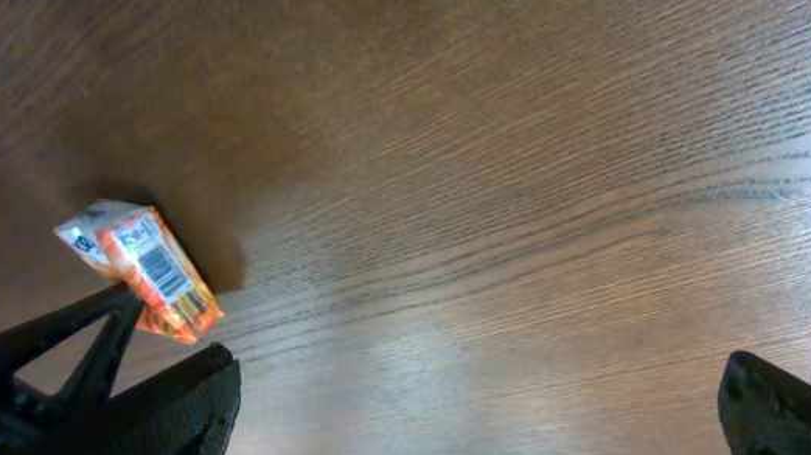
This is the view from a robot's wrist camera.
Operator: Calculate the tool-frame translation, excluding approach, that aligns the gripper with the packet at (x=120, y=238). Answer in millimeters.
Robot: To center the packet at (x=120, y=238) on the tool axis, the gripper moves 174 mm left and 51 mm down.
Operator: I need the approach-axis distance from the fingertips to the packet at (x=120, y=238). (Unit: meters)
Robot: The along-axis distance from the fingertips to the packet at (x=120, y=238) works out to 0.138 m.
